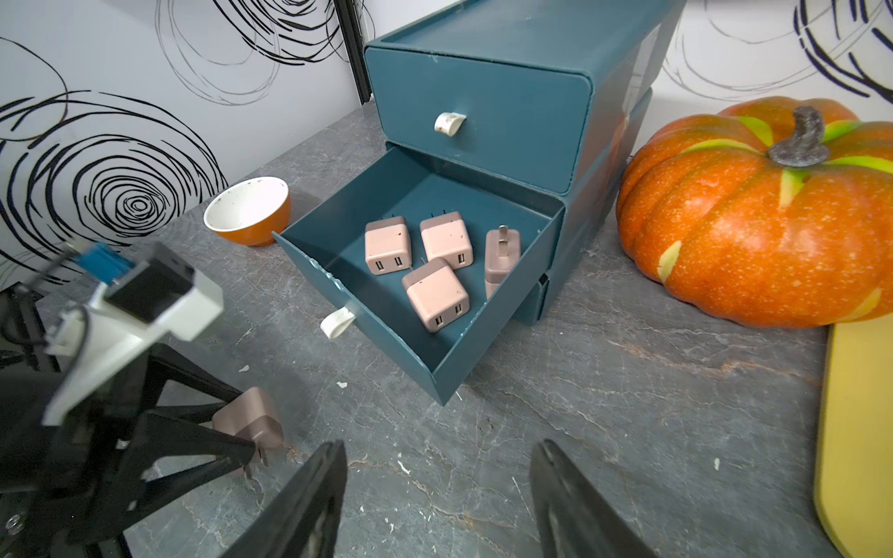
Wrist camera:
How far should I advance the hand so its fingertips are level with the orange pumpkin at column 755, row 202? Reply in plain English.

I'd say 17.5 centimetres.

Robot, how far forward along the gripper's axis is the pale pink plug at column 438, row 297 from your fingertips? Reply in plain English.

14.9 centimetres ahead.

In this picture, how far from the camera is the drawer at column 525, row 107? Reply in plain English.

19.6 centimetres from the camera.

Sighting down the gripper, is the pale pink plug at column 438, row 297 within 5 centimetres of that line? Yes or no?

Yes.

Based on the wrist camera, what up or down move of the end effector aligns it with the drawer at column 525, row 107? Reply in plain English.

The drawer at column 525, row 107 is 8.9 centimetres up.

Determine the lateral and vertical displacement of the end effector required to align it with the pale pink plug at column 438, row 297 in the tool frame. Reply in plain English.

Go 0.1 centimetres to the left and 3.4 centimetres down.

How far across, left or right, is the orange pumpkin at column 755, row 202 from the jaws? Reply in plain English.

It's 24.1 centimetres to the right.

